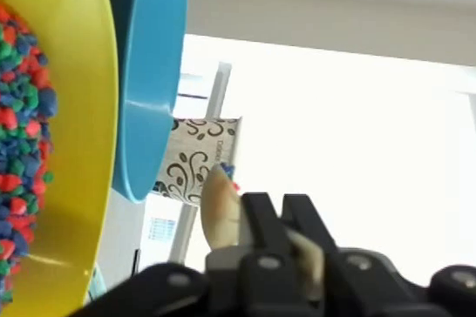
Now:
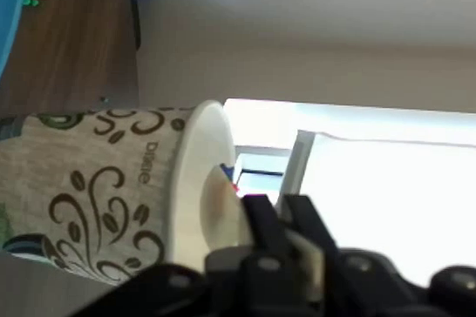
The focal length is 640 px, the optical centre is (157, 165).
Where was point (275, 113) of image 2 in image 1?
[199, 46]
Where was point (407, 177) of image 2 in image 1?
[303, 103]
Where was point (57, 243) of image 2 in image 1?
[168, 186]
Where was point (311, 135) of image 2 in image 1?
[228, 66]
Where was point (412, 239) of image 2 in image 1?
[305, 154]
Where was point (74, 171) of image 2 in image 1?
[180, 153]
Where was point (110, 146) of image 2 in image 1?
[198, 142]
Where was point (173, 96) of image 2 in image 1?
hidden
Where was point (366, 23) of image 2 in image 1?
out of view
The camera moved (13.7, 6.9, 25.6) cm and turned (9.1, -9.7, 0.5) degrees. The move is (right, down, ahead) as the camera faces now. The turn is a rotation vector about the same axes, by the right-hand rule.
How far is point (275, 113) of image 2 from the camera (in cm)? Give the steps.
Same point in image 1: (199, 46)
Lens distortion: small
Corrected for the turn = (199, 46) rotated by (-9.1, 9.7, -0.5) degrees = (308, 147)
Disparity in y = 147 - 113 = 34 px
Pixels from centre = 147 - 165 = -18 px
Depth = (focal length × move down - pixels from centre × move ahead) / disparity = (640 × 6.9 - (-18) × 25.6) / 34 = (4416 - (-460.8)) / 34 = 4876.8 / 34 = 143.4 cm
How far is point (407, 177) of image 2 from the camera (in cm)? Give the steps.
Same point in image 1: (303, 103)
Lens distortion: small
Corrected for the turn = (303, 103) rotated by (-9.1, 9.7, -0.5) degrees = (422, 203)
Disparity in y = 203 - 177 = 26 px
Pixels from centre = 203 - 165 = 38 px
Depth = (focal length × move down - pixels from centre × move ahead) / disparity = (640 × 6.9 - 38 × 25.6) / 26 = (4416 - 972.8) / 26 = 3443.2 / 26 = 132.4 cm
